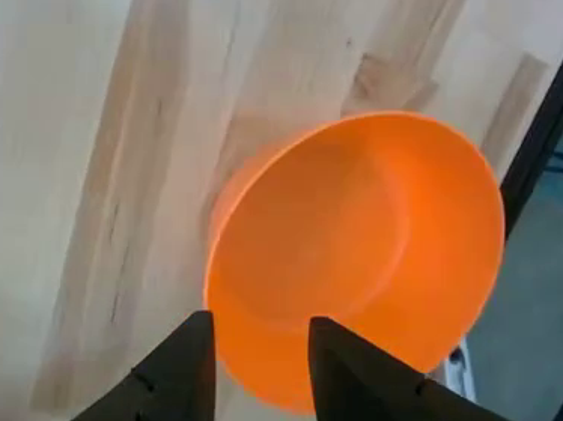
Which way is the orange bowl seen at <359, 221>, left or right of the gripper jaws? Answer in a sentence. The orange bowl seen at <359, 221> lies to the gripper's right.
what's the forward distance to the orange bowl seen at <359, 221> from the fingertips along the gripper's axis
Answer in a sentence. The gripper's remaining advance to be level with the orange bowl seen at <359, 221> is 10.9 centimeters.
